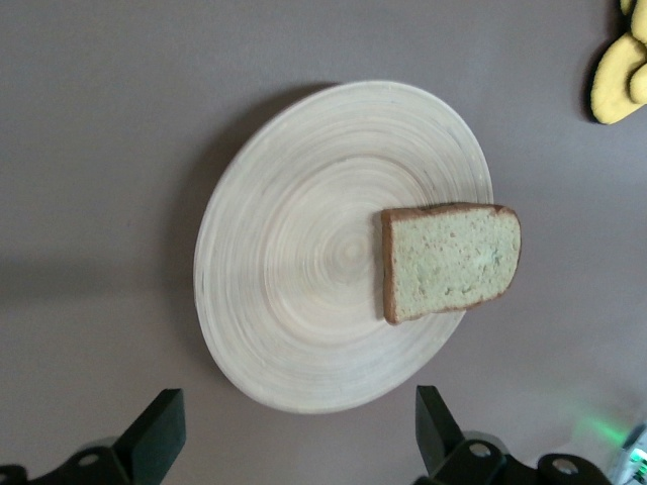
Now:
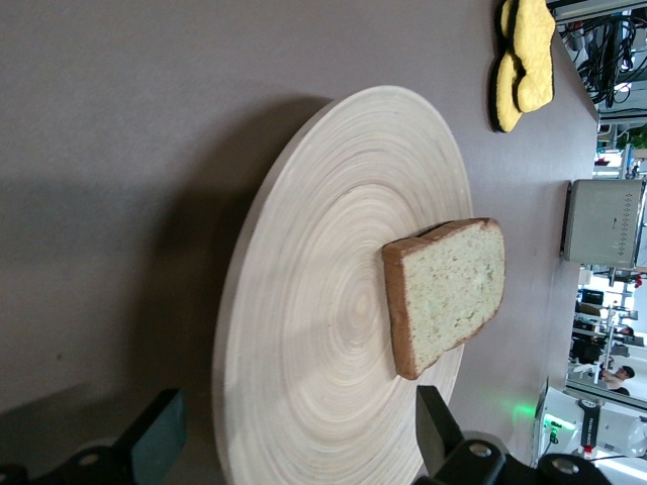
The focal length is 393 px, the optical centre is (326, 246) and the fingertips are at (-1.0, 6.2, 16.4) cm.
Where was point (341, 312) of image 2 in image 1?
[328, 252]
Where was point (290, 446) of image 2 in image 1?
[261, 327]
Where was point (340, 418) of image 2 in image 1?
[315, 329]
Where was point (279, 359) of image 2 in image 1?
[260, 266]
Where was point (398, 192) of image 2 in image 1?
[405, 168]
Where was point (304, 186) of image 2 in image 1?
[287, 151]
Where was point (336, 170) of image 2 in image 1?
[325, 142]
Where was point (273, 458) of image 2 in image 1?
[243, 329]
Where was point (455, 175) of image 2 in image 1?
[473, 161]
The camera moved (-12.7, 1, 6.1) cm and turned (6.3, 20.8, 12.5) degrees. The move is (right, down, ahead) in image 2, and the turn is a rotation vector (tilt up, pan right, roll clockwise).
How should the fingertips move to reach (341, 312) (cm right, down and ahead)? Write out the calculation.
Same point in image 1: (328, 252)
Lens distortion: small
With the camera's turn undone = (328, 252) rotated by (-6.3, -20.8, -12.5) degrees = (186, 313)
Parallax in x = 186 - 341 = -155 px
Pixels from centre = 186 - 326 = -140 px
Depth = (focal length · move right - pixels from centre · move ahead) / parallax = (393 · (-12.7) - (-140) · 6.1) / (-155) = (-4991.1 - (-854)) / (-155) = -4137.1 / (-155) = 26.7 cm
Right of the camera = (x - centre x) · depth / focal length = (341 - 326) · 26.7 / 393 = 1.0 cm
Down from the camera = (y - centre y) · depth / focal length = (312 - 246) · 26.7 / 393 = 4.5 cm
Offset = (right, down, depth) - fingertips = (1.0, 4.5, 26.7) - (-1.0, 6.2, 16.4) = (2.0, -1.7, 10.3) cm
Between the fingers? no
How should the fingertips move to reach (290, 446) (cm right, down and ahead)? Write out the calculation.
Same point in image 1: (261, 327)
Lens distortion: small
With the camera's turn undone = (261, 327) rotated by (-6.3, -20.8, -12.5) degrees = (122, 419)
Parallax in x = 122 - 290 = -168 px
Pixels from centre = 122 - 326 = -204 px
Depth = (focal length · move right - pixels from centre · move ahead) / parallax = (393 · (-12.7) - (-204) · 6.1) / (-168) = (-4991.1 - (-1244.4)) / (-168) = -3746.7 / (-168) = 22.3 cm
Right of the camera = (x - centre x) · depth / focal length = (290 - 326) · 22.3 / 393 = -2.0 cm
Down from the camera = (y - centre y) · depth / focal length = (446 - 246) · 22.3 / 393 = 11.3 cm
Offset = (right, down, depth) - fingertips = (-2.0, 11.3, 22.3) - (-1.0, 6.2, 16.4) = (-1.0, 5.1, 5.9) cm
Between the fingers? no
